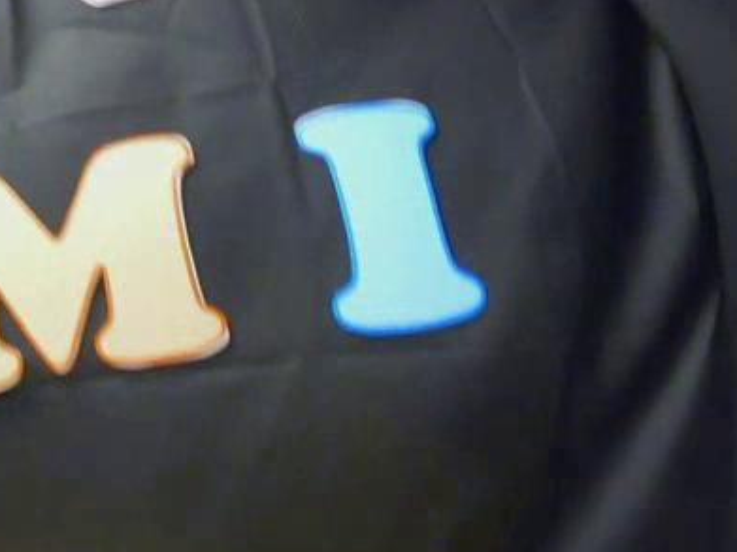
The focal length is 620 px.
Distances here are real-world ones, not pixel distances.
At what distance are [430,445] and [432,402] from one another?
0.056 metres

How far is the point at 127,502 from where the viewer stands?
2.019 feet

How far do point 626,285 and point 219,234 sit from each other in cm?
51.7

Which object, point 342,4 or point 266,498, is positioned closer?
point 266,498

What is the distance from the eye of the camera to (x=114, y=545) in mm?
611

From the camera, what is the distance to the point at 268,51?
74.7 cm

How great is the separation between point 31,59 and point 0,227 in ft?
0.962

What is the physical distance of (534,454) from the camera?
0.695 metres

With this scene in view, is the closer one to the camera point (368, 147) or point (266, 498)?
point (266, 498)

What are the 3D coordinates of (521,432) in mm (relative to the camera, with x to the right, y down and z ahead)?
(189, 193, 690)

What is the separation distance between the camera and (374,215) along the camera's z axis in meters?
0.702

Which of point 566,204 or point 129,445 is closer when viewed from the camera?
point 129,445

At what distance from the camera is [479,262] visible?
27.86 inches

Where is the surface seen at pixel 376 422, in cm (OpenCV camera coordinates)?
(1.1, 18.2, 65.9)

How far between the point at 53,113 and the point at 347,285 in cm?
44.3

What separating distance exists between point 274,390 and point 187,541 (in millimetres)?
233

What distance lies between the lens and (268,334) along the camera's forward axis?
659 mm

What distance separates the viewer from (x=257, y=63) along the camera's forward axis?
2.431 feet

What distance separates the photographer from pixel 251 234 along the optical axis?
683 mm

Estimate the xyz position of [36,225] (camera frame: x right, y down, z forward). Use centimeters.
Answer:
(-38.1, -8.8, 64.9)

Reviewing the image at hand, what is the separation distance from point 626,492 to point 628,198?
17.00 inches
